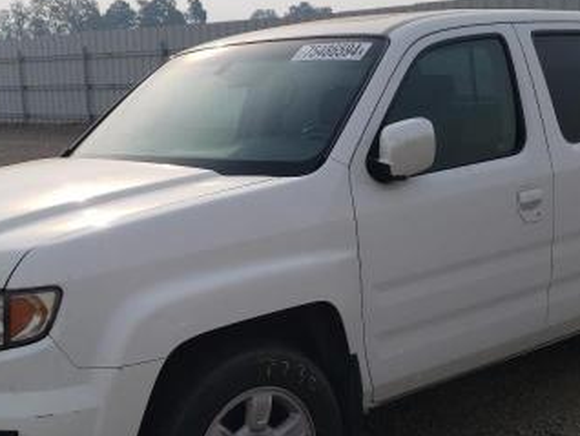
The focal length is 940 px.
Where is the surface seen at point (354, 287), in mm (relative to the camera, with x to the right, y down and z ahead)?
(226, 243, 3266)

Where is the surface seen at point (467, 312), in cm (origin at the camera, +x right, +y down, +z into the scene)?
(70, 38, 370)

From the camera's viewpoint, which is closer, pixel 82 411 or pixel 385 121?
pixel 82 411

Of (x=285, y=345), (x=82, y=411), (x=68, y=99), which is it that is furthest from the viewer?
(x=68, y=99)

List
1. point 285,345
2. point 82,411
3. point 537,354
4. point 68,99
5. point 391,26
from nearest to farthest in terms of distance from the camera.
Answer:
point 82,411 < point 285,345 < point 391,26 < point 537,354 < point 68,99

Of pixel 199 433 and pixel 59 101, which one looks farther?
pixel 59 101

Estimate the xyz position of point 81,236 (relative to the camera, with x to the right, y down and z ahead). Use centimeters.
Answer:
(-61, 5, 272)

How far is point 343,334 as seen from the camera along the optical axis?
3.29 meters

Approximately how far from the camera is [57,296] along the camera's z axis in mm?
2629

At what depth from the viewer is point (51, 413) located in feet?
8.51

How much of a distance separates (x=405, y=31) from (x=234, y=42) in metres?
0.98

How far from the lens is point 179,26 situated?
2711 cm

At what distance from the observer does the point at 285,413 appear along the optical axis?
10.3 ft

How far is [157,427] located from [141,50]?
2608 centimetres

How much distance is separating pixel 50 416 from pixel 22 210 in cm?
75

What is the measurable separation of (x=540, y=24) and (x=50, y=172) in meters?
2.28

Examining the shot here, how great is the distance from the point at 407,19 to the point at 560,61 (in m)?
0.90

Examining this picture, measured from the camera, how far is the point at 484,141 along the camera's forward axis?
3.86 m

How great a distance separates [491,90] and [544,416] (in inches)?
62.8

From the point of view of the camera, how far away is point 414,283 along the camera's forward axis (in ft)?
11.4

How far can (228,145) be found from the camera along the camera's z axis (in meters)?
3.63

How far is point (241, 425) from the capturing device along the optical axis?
3046 mm

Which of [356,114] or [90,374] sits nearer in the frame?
[90,374]
